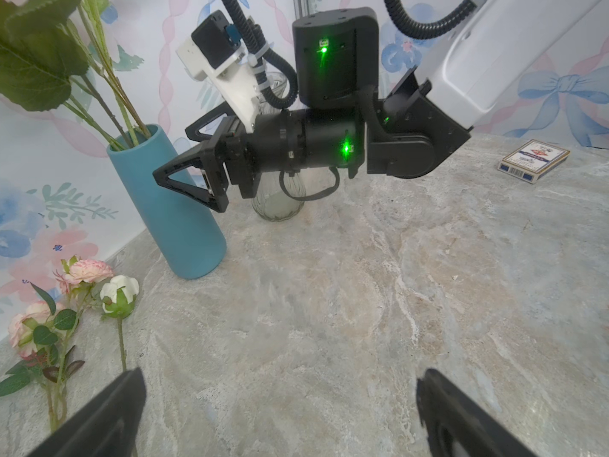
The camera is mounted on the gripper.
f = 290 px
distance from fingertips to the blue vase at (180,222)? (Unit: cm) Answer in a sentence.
The blue vase sits 34.1 cm from the gripper's fingertips.
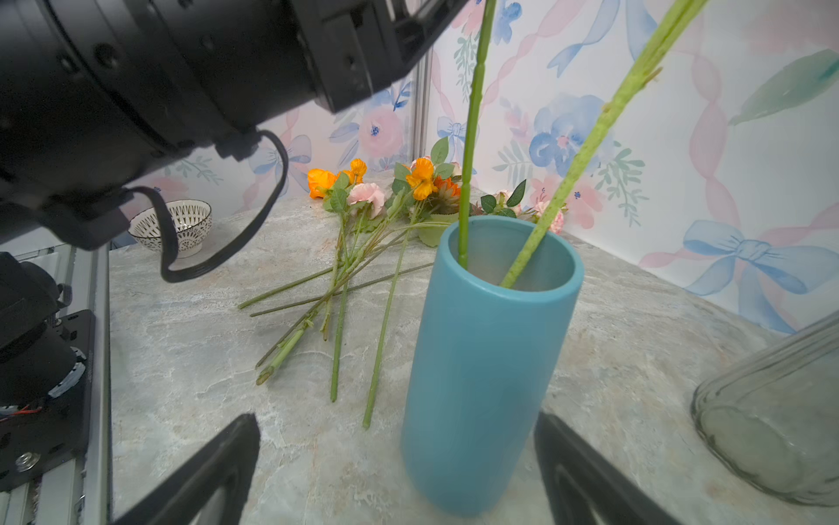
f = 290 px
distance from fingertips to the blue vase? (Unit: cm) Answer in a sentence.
The blue vase sits 6.5 cm from the gripper's fingertips.
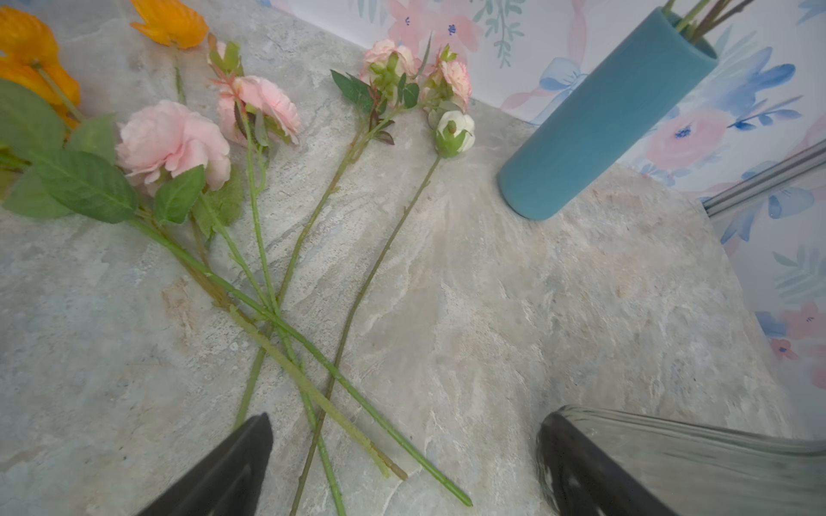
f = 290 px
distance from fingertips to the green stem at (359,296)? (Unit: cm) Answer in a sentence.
The green stem at (359,296) sits 18.9 cm from the gripper's fingertips.
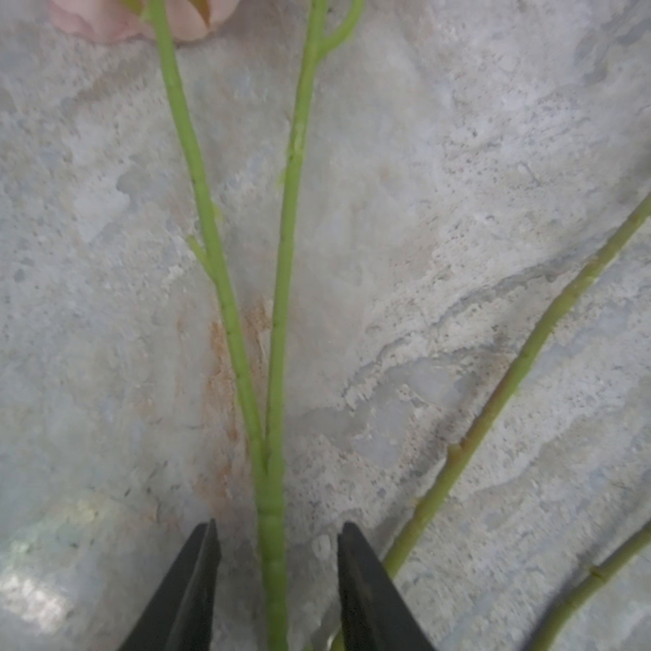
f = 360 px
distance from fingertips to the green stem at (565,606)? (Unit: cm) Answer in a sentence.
The green stem at (565,606) sits 10.3 cm from the gripper's fingertips.
